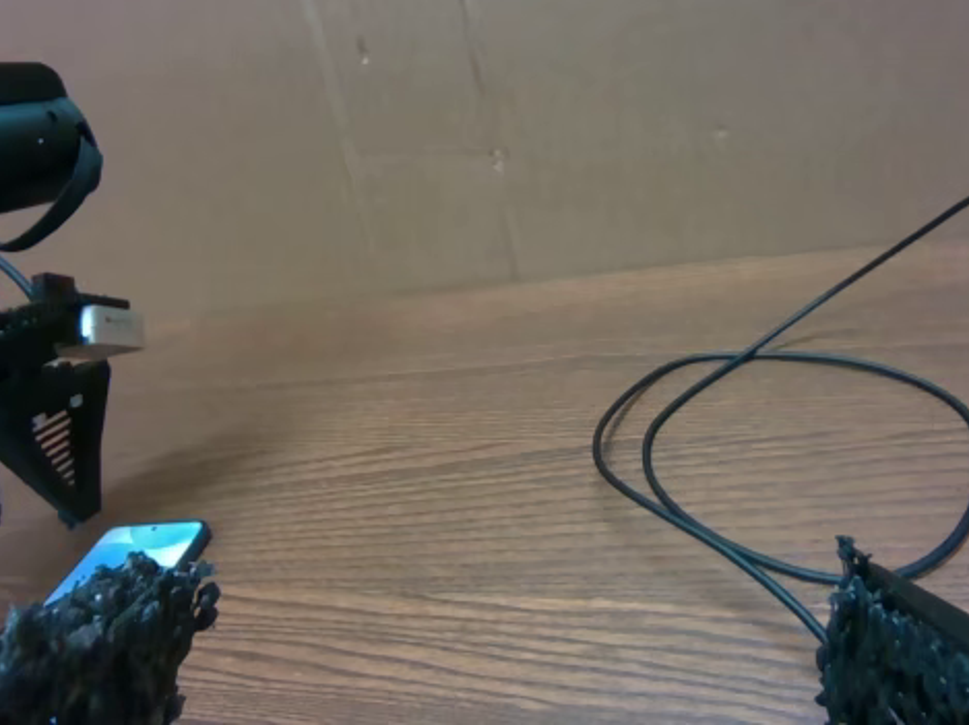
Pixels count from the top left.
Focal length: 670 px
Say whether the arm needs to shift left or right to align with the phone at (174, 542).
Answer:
left
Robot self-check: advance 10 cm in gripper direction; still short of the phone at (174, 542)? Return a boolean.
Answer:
true
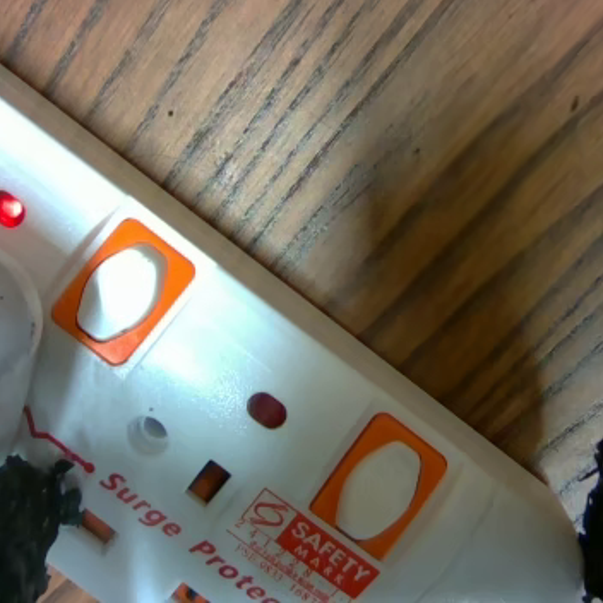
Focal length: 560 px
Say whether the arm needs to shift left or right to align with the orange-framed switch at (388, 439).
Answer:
right
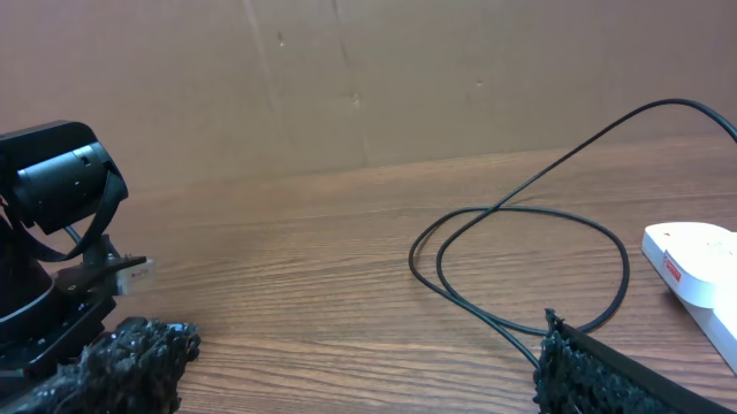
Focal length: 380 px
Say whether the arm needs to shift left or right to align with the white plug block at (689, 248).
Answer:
right
